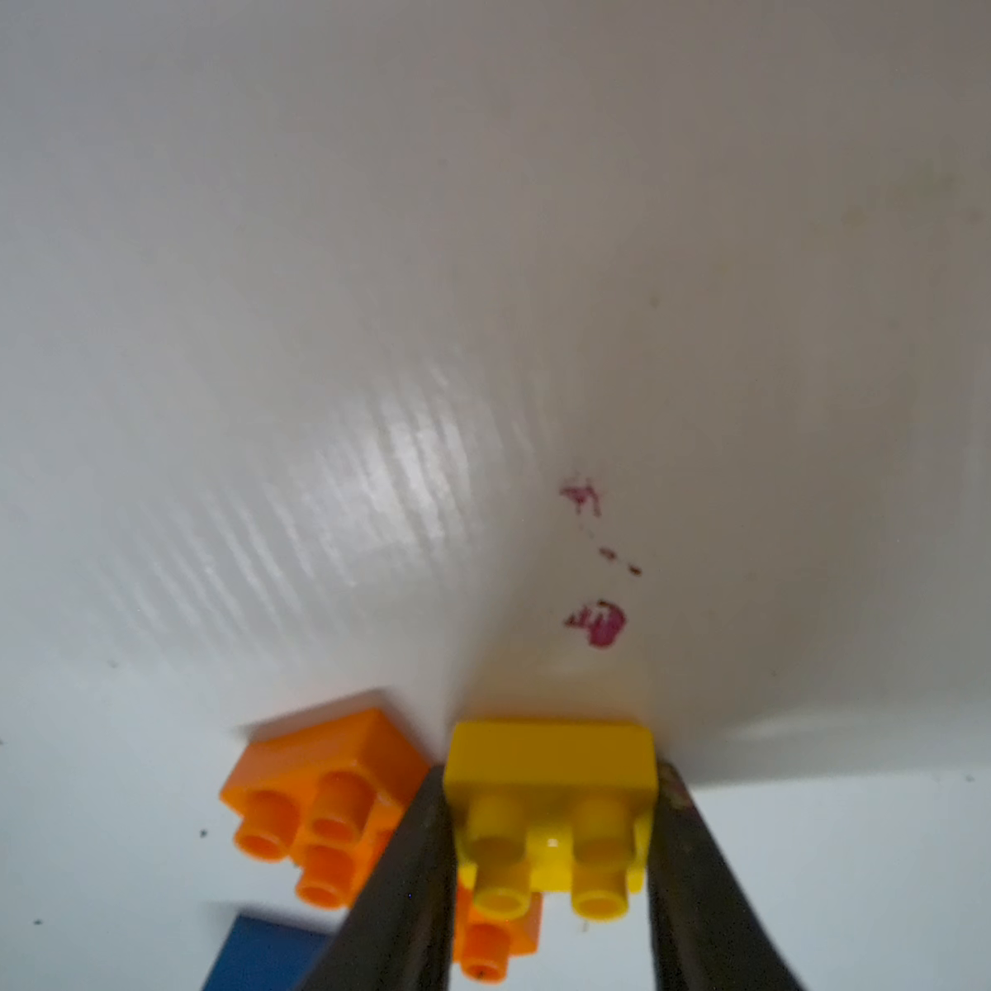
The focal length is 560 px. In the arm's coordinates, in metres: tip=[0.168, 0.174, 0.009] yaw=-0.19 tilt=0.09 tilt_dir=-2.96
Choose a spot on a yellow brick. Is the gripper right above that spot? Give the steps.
Yellow brick: pixel (551, 753)
Where the gripper would land: (548, 805)
Offset right in the picture ≈ 0.000 m
Offset up in the picture ≈ 0.013 m
Picture right, in the arm's axes = (cos(yaw), sin(yaw)) = (cos(-0.19), sin(-0.19)) = (0.982, -0.189)
Picture up, in the arm's axes = (-sin(yaw), cos(yaw)) = (0.189, 0.982)
Move = offset right × picture right + offset up × picture up = 0.000 × (0.982, -0.189) + 0.013 × (0.189, 0.982) = (0.002, 0.013) m
Target = tip + move = (0.168, 0.174) + (0.002, 0.013) = (0.170, 0.187) m
Length of the move = √(0.002² + 0.013²) = 0.013 m
Lined up (within 0.02 m)? 0.013 < 0.02, so yes
